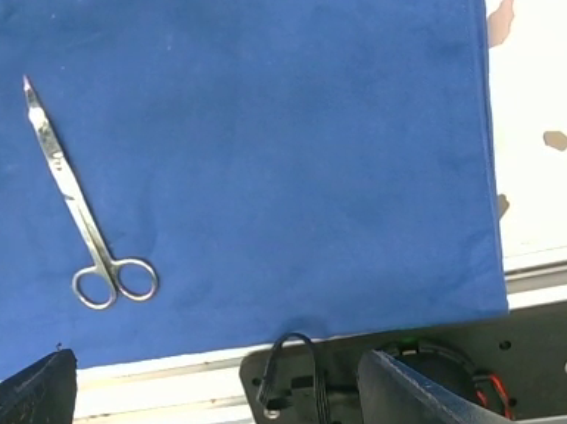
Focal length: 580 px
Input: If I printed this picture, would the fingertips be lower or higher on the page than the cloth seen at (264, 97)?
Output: Lower
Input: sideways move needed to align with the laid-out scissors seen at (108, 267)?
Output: Left 6.5 centimetres
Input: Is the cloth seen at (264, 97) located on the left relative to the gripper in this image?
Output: No
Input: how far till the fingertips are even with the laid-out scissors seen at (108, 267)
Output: Around 14.5 centimetres
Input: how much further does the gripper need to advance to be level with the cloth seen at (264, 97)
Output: Around 16.6 centimetres
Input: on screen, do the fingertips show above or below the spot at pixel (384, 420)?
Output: Above
